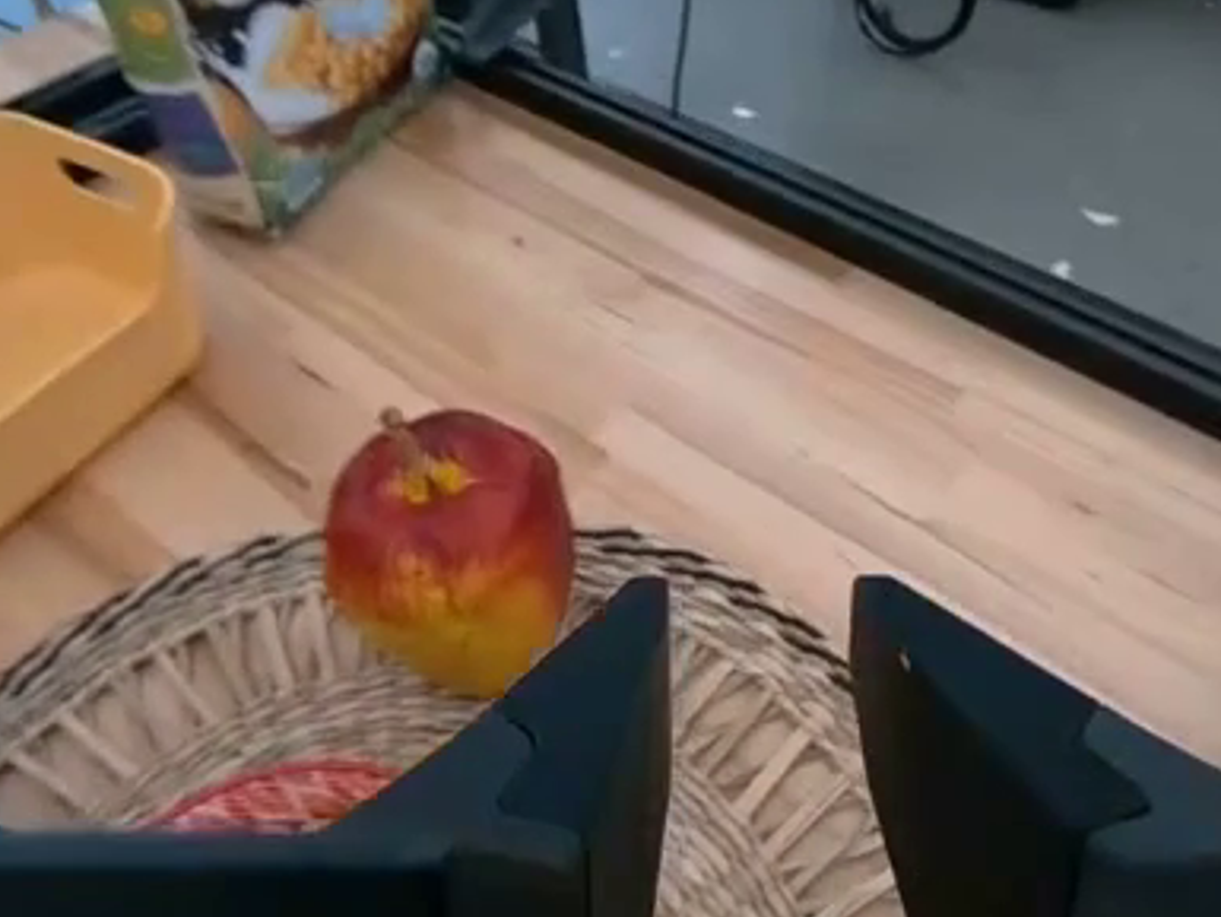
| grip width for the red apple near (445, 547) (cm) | 6.9 |
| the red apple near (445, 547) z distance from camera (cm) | 28.0 |
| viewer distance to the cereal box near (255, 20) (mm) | 445 |
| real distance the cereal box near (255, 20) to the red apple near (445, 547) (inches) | 11.5 |
